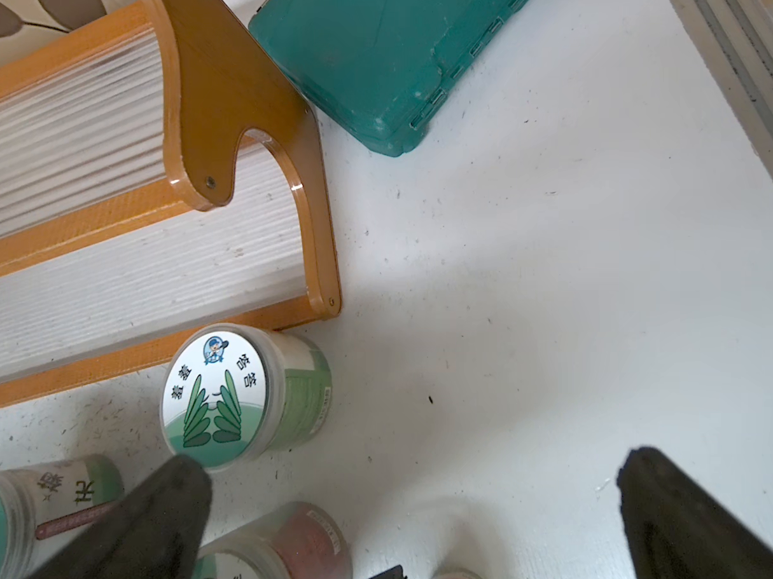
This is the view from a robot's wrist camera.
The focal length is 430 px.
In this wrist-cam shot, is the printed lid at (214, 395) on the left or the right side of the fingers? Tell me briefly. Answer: Left, that's it.
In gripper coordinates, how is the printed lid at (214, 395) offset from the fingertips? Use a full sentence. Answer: Move the gripper 4.8 inches left, 4.6 inches down and 5.4 inches forward.
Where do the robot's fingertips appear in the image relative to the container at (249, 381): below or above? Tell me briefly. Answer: In the image, the robot's fingertips are below the container at (249, 381).
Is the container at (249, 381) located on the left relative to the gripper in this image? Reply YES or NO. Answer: YES.
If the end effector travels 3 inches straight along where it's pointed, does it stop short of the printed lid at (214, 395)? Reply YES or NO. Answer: YES.
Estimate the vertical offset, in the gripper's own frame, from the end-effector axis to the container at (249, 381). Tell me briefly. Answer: It's 4.2 inches down in the gripper's frame.
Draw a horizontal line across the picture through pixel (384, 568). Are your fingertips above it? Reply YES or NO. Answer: YES.
